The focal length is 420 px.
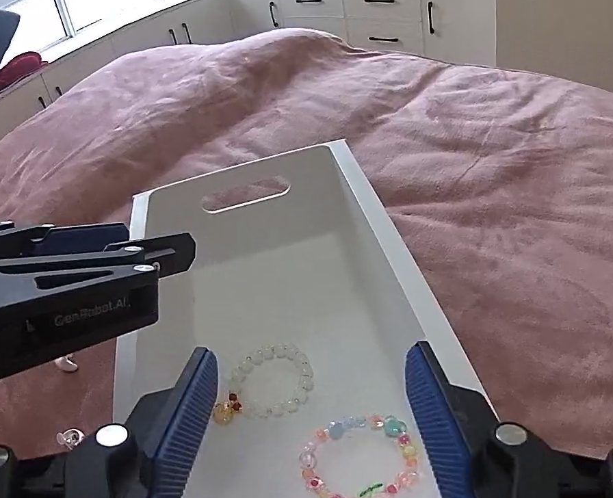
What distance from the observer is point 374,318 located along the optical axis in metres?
0.328

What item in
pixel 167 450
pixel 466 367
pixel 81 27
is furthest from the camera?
pixel 81 27

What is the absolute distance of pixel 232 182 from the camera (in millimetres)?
352

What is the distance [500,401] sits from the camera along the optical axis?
0.250 m

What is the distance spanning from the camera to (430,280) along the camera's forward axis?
0.342 m

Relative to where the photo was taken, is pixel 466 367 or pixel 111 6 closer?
pixel 466 367

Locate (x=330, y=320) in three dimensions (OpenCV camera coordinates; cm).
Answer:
(2.0, 5.8, 34.0)

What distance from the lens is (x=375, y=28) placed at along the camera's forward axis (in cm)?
156.0

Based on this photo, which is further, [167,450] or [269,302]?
[269,302]

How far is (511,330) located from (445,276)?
0.076 m

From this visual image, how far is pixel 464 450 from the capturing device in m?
0.080

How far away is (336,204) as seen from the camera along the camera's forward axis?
37.5cm

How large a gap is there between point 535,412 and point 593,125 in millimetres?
419

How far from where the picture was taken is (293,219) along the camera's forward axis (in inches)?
15.39

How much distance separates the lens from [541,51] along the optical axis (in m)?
0.950

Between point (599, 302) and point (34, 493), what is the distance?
366 millimetres

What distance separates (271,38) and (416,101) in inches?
12.99

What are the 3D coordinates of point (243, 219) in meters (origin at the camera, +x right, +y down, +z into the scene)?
(-0.058, -0.027, 0.380)

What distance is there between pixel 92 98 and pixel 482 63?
4.314 ft

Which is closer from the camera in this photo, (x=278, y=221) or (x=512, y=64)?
(x=278, y=221)

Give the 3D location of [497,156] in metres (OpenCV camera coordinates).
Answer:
(0.222, -0.107, 0.447)

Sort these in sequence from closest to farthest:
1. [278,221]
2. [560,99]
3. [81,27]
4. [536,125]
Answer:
[278,221], [536,125], [560,99], [81,27]

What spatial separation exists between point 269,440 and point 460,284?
0.639 ft
